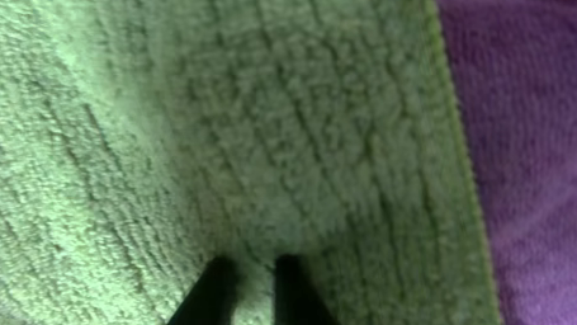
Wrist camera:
> What's the distance to the cloth at <104, 103> from the camera position? Reply in plain English.
7.6 cm from the camera.
> What's the range from the camera to the spot at pixel <185, 151>? Reply in plain English.
Around 8.1 cm.
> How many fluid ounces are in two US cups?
There are 16 US fluid ounces in two US cups.
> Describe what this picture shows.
A close-up, slightly blurry view of a green ribbed cloth with purple fabric along the right side, and two dark gripper tips at the bottom edge.
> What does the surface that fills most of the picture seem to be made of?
It seems to be made of a soft, ribbed fabric, like towelling.
